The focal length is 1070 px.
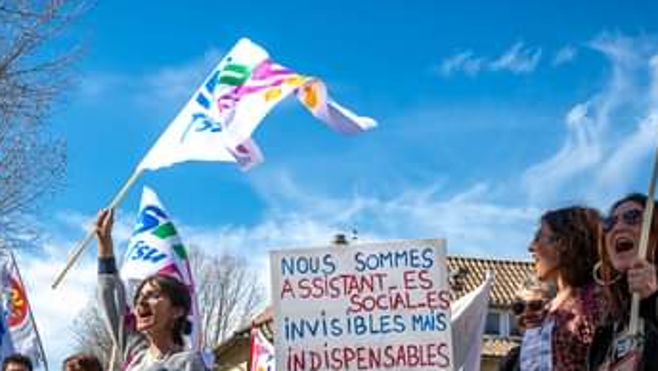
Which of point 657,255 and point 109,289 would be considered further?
point 109,289

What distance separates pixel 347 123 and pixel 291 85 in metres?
0.52

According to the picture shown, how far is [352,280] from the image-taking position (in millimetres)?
9104

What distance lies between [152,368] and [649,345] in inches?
87.7

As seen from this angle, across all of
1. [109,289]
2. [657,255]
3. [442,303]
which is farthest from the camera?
[442,303]

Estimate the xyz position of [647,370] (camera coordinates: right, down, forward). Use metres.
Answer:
(1.11, 0.65, 3.79)

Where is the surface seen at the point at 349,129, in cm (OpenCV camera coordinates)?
(15, -43, 829)

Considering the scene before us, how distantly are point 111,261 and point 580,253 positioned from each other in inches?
91.1

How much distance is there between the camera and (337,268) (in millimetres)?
9186

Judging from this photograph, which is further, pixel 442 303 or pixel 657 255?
pixel 442 303

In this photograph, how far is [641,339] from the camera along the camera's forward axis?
12.5ft

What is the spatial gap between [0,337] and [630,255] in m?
10.0

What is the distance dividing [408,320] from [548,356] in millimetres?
3904

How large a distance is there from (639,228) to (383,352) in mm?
4962

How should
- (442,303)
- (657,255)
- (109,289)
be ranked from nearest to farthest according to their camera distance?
(657,255), (109,289), (442,303)

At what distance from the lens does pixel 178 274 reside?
9723mm

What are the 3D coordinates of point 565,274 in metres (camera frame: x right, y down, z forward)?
(1.14, 0.43, 5.21)

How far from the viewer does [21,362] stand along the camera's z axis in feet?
30.9

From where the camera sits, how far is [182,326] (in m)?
5.03

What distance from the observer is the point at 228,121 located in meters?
8.14

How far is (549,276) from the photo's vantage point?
5.31 meters

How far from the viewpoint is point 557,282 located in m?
5.49
